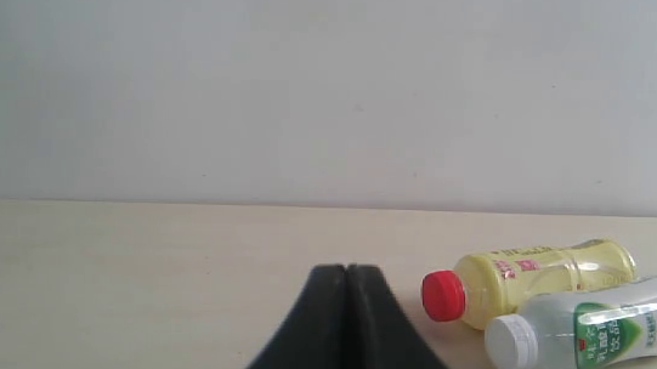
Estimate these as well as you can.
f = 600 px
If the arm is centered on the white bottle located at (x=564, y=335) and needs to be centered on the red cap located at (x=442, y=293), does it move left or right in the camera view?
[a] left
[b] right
a
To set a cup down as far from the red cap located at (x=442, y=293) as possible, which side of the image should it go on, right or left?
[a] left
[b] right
a
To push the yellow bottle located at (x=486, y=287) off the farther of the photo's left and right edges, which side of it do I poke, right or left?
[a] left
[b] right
b
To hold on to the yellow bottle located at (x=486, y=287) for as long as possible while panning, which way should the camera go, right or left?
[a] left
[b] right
b
